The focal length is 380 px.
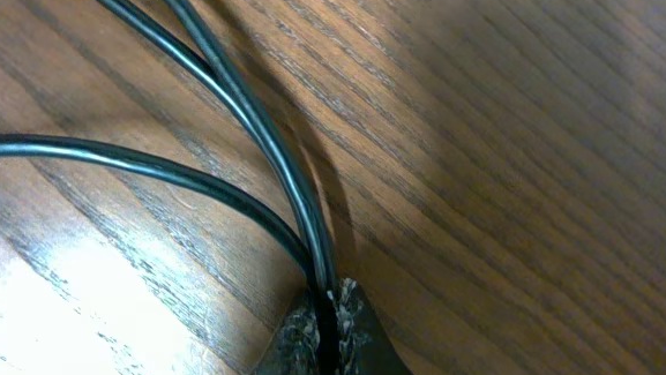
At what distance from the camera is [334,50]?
0.10 meters

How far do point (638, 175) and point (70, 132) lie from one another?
16.1 centimetres

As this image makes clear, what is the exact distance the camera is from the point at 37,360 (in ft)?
0.29

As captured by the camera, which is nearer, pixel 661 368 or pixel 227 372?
pixel 227 372

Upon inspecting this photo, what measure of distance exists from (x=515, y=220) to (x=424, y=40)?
0.06 metres

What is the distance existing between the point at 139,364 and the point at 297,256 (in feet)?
0.16

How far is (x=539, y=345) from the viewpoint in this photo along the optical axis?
0.11 metres

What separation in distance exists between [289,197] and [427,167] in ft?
0.13

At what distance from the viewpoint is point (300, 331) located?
0.07 meters

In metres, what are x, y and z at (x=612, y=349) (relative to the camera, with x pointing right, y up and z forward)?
(0.083, -0.048, 0.114)

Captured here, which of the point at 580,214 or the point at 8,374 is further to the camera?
the point at 580,214

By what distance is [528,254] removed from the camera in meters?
0.11

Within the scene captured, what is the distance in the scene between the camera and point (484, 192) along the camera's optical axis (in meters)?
0.11

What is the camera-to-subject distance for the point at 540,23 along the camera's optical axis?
112mm

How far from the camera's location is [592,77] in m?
0.12

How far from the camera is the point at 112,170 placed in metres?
0.09

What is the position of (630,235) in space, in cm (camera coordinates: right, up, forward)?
(9.0, -1.5, 11.6)

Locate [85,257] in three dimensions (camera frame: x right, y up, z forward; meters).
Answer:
(-0.062, -0.018, 0.091)

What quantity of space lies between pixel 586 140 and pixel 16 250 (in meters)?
0.16

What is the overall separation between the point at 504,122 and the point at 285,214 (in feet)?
0.22
